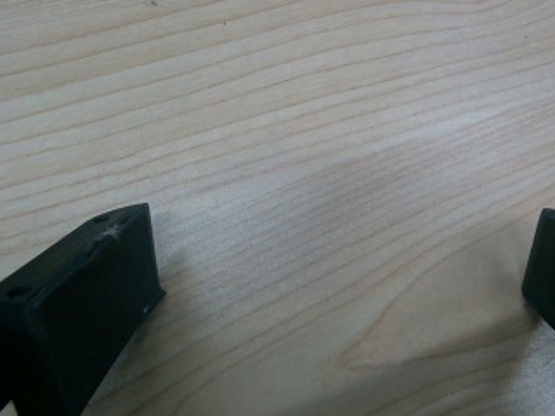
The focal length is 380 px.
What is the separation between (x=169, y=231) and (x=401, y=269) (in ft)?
0.21

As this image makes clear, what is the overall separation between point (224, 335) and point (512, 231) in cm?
8.5

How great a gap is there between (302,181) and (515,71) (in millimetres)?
85

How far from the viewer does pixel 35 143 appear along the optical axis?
0.12 meters

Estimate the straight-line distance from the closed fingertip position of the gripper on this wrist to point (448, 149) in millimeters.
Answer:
43

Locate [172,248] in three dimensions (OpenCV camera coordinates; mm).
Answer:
(-29, 11, 106)

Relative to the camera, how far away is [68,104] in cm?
12.8

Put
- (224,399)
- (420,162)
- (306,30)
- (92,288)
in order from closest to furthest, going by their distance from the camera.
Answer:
(92,288), (224,399), (420,162), (306,30)

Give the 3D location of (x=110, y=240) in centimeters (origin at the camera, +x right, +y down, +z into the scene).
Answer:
(-3.1, 0.6, 7.2)

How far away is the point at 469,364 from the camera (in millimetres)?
90

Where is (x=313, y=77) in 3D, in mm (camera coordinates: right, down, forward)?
(12, -44, 127)

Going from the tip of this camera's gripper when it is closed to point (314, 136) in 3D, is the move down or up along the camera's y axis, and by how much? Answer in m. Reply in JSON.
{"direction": "up", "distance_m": 0.030}

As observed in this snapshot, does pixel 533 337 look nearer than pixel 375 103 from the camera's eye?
Yes

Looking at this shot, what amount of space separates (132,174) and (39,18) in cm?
8.0

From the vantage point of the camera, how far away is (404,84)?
12.4 cm

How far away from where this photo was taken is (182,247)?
0.349 feet

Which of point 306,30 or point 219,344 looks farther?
point 306,30

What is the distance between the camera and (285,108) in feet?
0.40

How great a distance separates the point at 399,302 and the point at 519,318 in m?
0.03

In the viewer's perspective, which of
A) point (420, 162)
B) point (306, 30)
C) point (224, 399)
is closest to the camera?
point (224, 399)

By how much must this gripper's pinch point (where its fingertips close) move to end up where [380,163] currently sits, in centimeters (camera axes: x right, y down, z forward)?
(1.3, -2.1, 0.0)

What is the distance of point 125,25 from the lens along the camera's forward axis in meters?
0.14

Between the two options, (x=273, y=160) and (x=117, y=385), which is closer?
(x=117, y=385)

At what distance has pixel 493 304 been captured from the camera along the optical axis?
9.5cm

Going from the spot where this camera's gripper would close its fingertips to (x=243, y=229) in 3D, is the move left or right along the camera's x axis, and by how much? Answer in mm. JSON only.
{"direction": "left", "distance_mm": 27}

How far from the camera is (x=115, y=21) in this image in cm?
14.2

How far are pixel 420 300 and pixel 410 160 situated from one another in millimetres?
42
